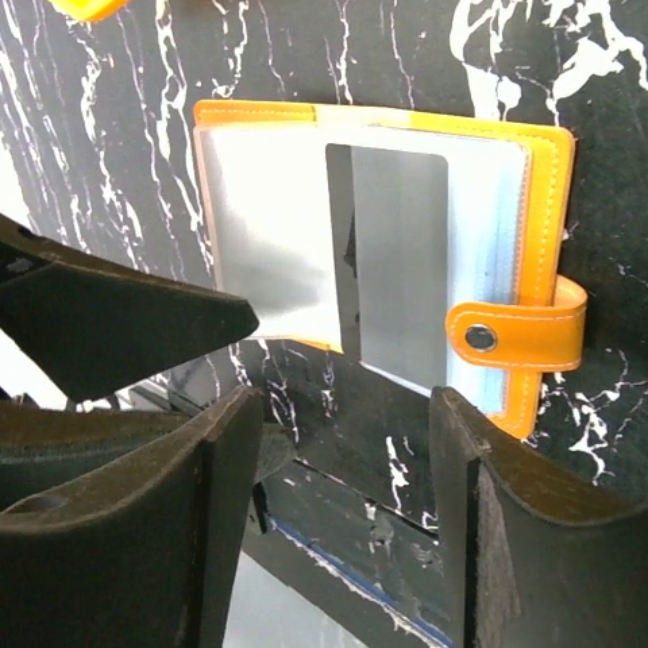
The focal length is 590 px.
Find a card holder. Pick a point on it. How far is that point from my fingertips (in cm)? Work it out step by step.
Where the fingertips would meet: pixel (341, 399), depth ≈ 14.9 cm
Card holder: pixel (385, 209), depth ≈ 20.5 cm
Forward = object depth - fingertip depth = 20.5 - 14.9 = 5.6 cm
Right of the fingertips ≈ 1.2 cm
Down from the fingertips ≈ -6.0 cm
Straight-line distance = √(forward² + right² + down²) = √(5.6² + 1.2² + (-6.0)²) = 8.3 cm
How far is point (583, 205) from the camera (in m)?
0.164
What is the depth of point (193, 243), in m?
0.346
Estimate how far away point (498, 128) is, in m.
0.171
